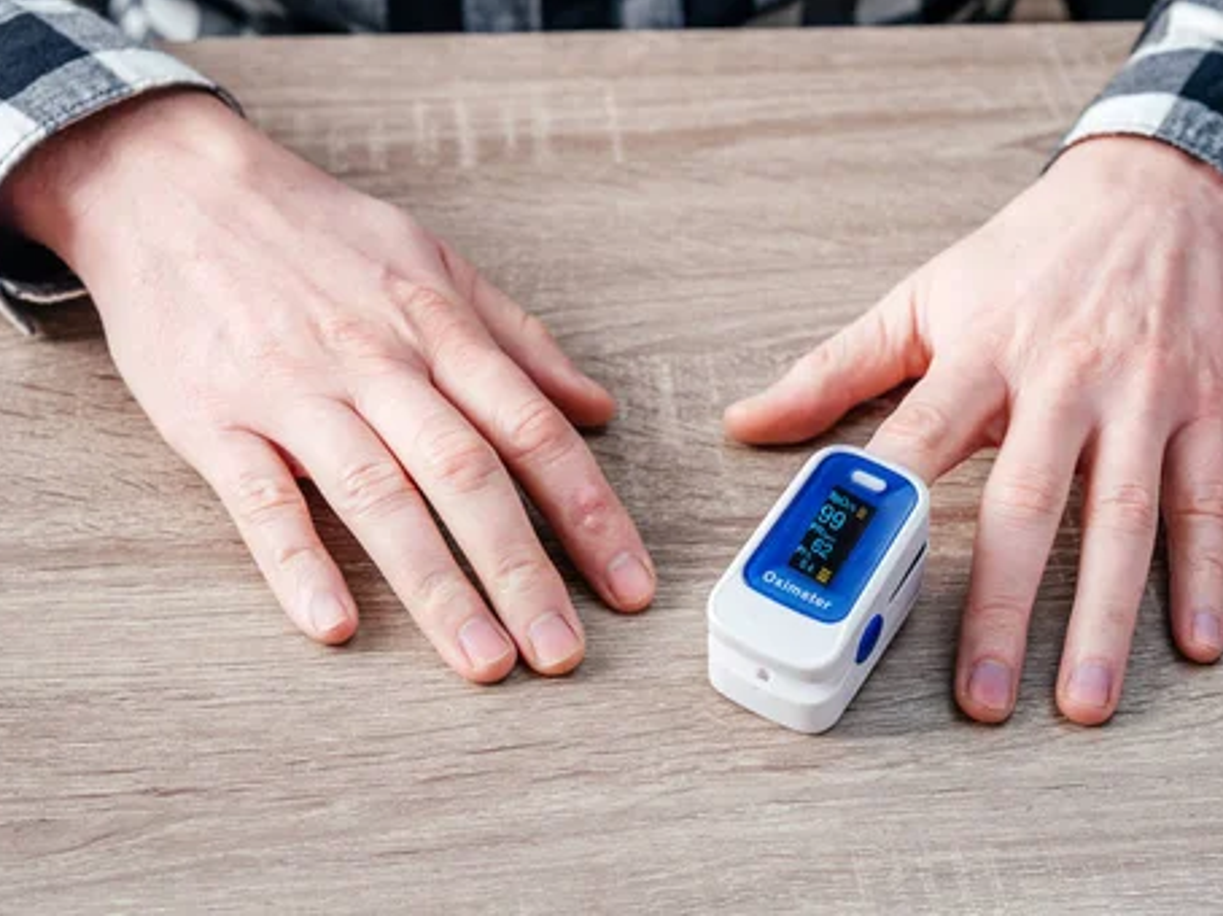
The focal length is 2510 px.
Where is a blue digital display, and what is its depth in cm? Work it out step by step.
Position in the image: (831, 537)
Edges: (777, 602), (890, 470)
Size in pixels = √((890 - 777)² + (602 - 470)²) = 174 px
Physical size ≈ 3.9 cm
Distance from the camera = focal length × physical size / size in pixels = 2510 × 3.9 / 174 = 56.3 cm
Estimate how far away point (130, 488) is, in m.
0.598
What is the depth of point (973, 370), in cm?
61.5
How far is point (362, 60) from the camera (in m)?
0.715
